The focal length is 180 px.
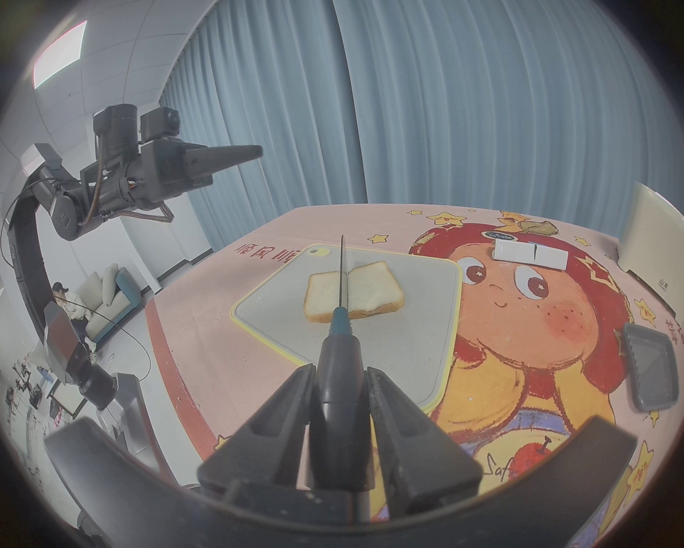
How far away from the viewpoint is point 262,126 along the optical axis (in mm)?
1041

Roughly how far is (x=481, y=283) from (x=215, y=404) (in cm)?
30.1

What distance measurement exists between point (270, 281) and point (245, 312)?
0.064 meters

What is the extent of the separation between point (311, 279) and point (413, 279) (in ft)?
0.407

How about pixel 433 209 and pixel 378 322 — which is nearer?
pixel 378 322

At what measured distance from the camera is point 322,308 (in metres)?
0.186

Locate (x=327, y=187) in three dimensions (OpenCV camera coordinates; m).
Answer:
(-0.087, -0.528, 1.063)

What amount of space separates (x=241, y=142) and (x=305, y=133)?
671 millimetres

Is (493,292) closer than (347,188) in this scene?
Yes

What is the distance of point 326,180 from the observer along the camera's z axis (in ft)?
3.402

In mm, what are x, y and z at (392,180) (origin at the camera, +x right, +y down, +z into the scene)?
(263, -485, 884)

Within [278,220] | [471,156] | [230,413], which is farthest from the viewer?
[471,156]

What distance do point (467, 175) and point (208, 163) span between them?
3.125 ft

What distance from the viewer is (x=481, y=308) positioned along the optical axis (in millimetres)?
158

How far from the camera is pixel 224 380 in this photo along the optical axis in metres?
0.144

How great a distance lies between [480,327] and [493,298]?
4.7 cm

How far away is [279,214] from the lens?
1.452 meters

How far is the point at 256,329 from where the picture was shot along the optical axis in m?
0.192

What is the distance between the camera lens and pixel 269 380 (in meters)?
0.141

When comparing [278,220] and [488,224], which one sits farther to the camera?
[278,220]

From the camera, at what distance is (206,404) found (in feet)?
0.403

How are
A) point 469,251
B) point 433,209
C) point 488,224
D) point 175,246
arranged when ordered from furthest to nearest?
point 175,246 > point 433,209 > point 488,224 > point 469,251

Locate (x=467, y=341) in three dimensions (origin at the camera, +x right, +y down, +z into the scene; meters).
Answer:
(0.107, 0.058, 0.135)
